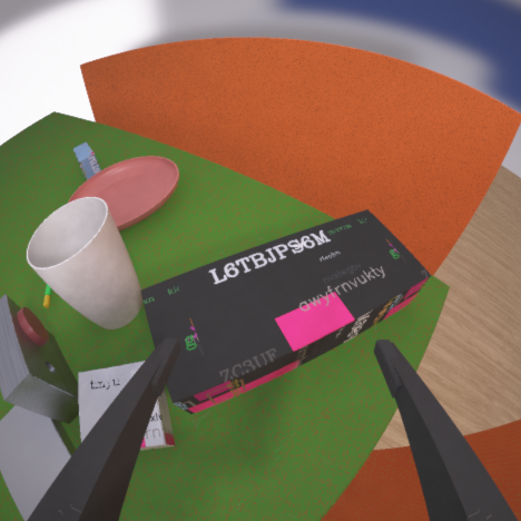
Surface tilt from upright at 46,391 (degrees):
0
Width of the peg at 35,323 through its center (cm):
3.5
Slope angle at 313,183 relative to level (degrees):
90
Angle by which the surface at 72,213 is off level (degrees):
89
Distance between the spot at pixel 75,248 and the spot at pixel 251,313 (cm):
16.8
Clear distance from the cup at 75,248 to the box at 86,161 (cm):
21.3
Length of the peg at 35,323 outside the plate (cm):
0.7
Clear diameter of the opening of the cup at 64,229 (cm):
7.0
